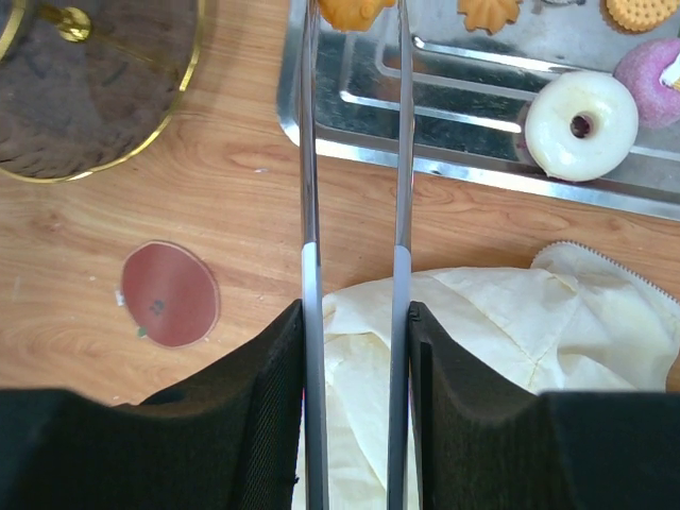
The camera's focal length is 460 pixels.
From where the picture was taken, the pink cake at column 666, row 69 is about 26.1 centimeters away.
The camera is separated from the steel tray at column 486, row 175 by 31.0 centimeters.
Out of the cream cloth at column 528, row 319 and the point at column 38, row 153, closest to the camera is the cream cloth at column 528, row 319.
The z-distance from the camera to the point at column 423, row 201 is 33.1 centimeters.
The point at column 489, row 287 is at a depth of 27.2 centimeters.
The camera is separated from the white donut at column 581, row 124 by 28.8 centimeters.
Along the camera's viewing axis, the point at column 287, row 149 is 34.4 centimeters out.
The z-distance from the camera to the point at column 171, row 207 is 36.8 centimeters.
